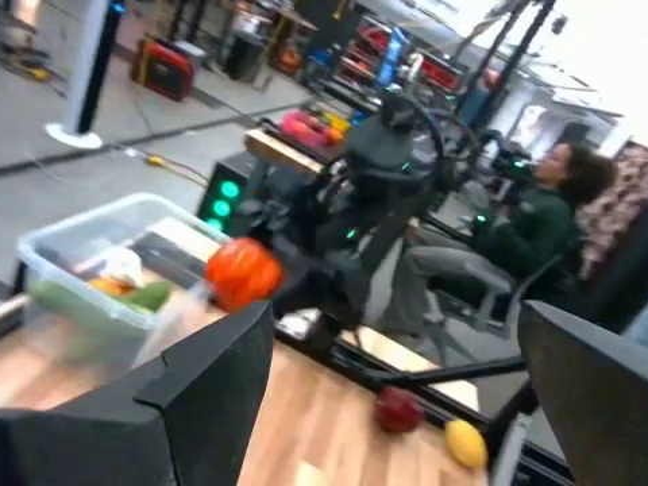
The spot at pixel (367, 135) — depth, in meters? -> Roughly 0.430 meters
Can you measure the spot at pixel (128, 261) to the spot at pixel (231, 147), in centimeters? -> Roughly 348.6 centimeters
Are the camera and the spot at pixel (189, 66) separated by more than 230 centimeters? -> Yes
